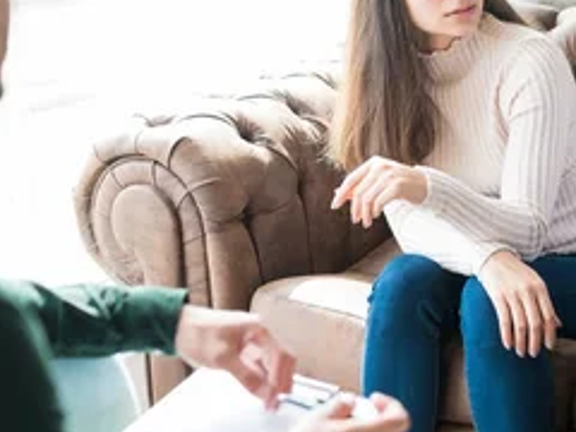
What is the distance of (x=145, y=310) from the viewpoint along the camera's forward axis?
4.64 ft

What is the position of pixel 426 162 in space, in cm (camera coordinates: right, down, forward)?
(24, -9, 222)

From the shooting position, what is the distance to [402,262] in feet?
6.78

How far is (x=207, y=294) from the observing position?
226 centimetres

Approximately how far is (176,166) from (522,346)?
2.18ft

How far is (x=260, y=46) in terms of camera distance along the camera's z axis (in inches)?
163

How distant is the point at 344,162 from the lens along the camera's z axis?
2.27 metres

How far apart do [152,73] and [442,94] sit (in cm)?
157

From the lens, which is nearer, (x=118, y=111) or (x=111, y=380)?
(x=111, y=380)

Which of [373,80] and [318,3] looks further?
[318,3]

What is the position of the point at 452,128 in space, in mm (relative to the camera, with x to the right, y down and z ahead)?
(279, -148, 2199)

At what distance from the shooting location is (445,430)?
6.95 ft

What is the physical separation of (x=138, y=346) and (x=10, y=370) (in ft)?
1.93

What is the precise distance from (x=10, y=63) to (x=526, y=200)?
1609 mm

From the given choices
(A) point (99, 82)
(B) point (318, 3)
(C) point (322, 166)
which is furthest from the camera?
(B) point (318, 3)

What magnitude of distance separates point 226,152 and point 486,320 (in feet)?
1.82

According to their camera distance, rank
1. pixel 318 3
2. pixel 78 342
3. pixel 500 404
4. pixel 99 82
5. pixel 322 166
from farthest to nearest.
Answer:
pixel 318 3
pixel 99 82
pixel 322 166
pixel 500 404
pixel 78 342

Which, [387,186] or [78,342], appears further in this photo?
[387,186]

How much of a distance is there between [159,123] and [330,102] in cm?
38

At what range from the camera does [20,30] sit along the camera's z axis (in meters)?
3.21

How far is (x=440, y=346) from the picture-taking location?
81.1 inches

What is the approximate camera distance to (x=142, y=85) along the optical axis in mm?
3596

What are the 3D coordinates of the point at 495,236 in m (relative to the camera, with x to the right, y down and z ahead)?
(0.33, 0.03, 2.05)
